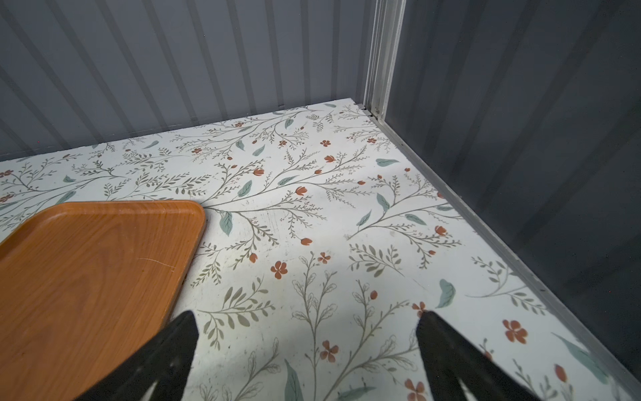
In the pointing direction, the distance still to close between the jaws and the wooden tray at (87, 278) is 10.0 centimetres.
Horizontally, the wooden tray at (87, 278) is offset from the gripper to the left.
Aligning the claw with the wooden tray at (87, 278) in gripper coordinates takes 22.2 centimetres left and 7.8 centimetres down.
